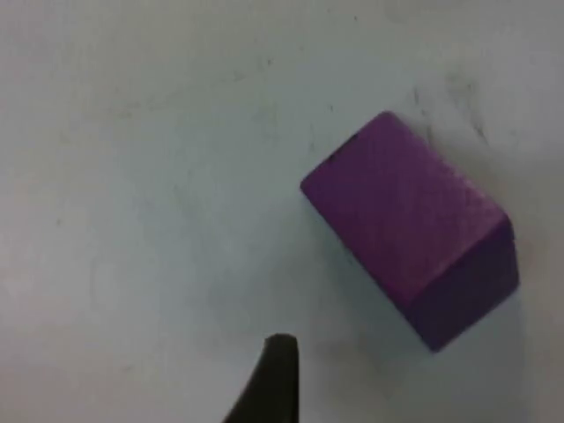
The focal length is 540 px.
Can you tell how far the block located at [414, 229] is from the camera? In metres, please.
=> 0.121 m
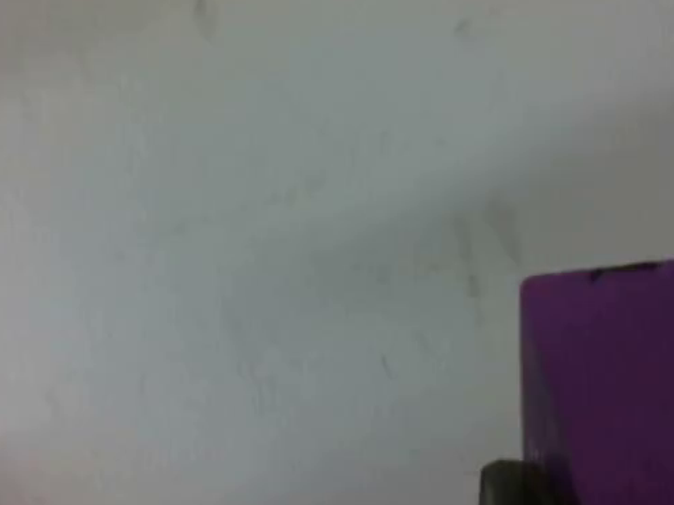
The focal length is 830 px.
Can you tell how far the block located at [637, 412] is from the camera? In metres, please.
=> 0.099 m
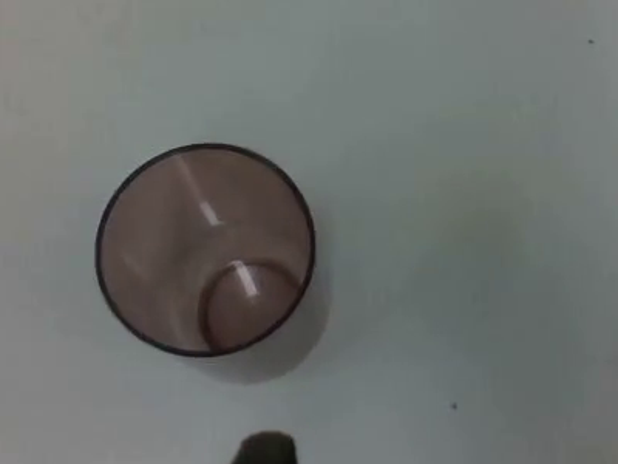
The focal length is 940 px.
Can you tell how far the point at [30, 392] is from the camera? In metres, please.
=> 0.388 m
